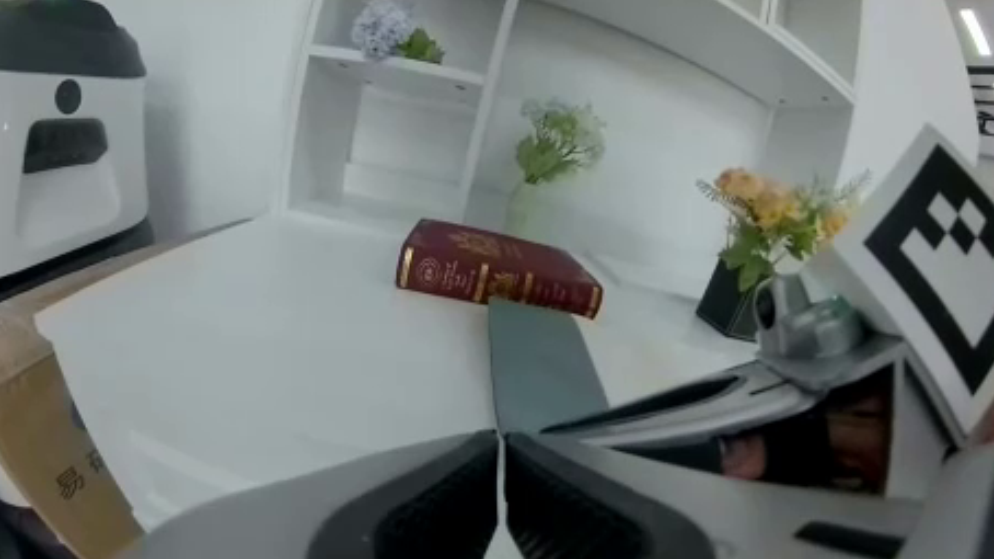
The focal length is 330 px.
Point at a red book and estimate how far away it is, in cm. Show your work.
Position in the image: (445, 259)
Endpoints: (402, 251), (600, 288)
Span in the image = sqrt((600 - 402)^2 + (288 - 251)^2) = 201 px
Physical span ≈ 21.6 cm
Depth = focal length * physical span / span in the image = 330 * 21.6 / 201 = 35.5 cm
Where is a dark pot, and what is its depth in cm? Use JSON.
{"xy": [727, 305], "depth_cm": 45.7}
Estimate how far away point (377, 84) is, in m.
0.582
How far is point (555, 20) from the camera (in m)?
0.596
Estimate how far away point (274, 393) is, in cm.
16.9
